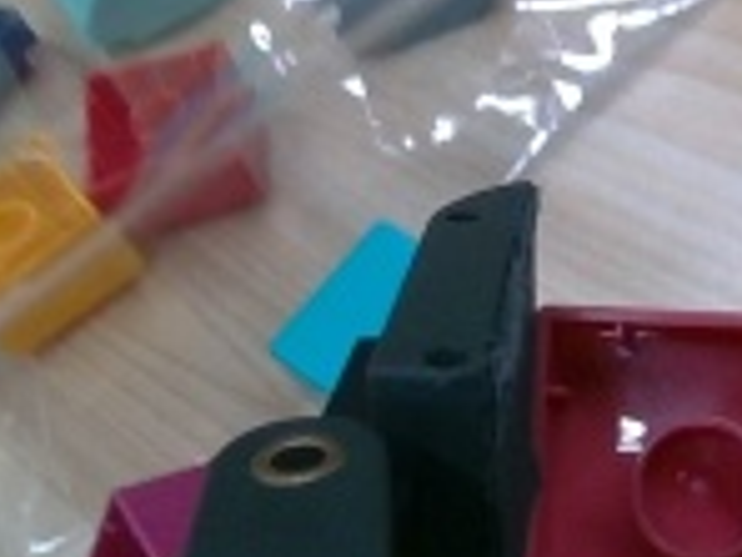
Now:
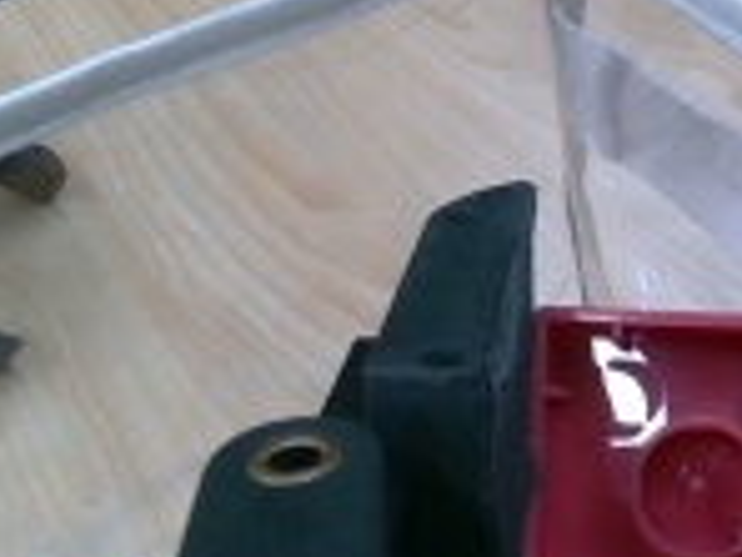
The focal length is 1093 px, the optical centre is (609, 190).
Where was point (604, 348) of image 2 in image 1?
moved
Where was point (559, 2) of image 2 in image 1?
out of view
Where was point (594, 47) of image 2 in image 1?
out of view
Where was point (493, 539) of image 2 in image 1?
on the gripper
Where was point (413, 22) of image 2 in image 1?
out of view
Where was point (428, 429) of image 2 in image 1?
on the gripper
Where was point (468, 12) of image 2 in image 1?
out of view
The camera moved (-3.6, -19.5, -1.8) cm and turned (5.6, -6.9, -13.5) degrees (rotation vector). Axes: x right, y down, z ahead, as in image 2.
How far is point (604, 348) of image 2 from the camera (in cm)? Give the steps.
Same point in image 1: it moved, so can't triangulate
Depth ≈ 9.7 cm
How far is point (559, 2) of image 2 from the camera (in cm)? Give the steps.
Same point in image 1: out of view, so can't triangulate
Depth ≈ 23.3 cm
